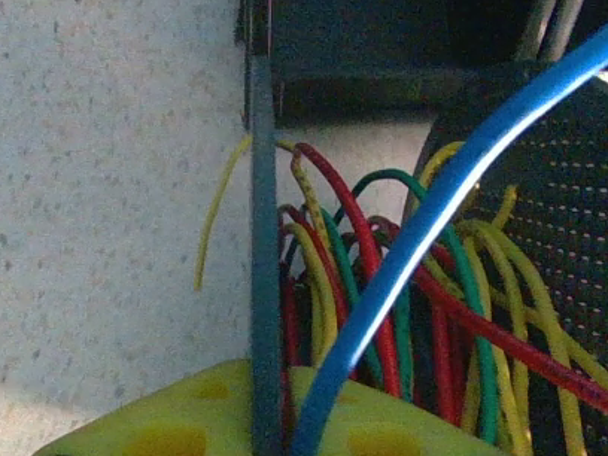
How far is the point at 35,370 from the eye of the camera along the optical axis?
244mm

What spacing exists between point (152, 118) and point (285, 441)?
0.221 m

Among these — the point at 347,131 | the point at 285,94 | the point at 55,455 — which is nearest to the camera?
the point at 55,455

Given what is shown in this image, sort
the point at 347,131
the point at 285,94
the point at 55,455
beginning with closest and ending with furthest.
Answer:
the point at 55,455 → the point at 285,94 → the point at 347,131

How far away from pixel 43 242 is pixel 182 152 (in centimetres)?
7.3

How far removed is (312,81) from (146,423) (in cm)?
18.1

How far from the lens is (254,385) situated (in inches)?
2.83

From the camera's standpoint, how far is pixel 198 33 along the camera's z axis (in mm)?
275

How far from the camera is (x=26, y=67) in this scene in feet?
0.849

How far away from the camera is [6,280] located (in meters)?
0.246

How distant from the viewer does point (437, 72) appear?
241mm

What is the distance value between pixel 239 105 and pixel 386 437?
0.726 ft

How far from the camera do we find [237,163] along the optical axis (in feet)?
0.886

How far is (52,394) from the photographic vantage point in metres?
0.244

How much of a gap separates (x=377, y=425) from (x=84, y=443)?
3.5 centimetres

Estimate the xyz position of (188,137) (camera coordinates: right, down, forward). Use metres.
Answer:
(-0.054, -0.042, 0.267)

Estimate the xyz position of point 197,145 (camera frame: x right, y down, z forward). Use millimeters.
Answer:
(-50, -39, 268)

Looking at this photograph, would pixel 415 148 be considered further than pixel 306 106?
Yes

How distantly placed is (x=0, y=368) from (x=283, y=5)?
0.691ft

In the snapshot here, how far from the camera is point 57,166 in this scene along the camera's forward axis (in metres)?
0.256

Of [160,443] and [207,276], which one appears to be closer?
[160,443]

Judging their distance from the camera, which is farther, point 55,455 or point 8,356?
point 8,356

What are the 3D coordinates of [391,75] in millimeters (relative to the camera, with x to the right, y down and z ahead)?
(36, -63, 237)
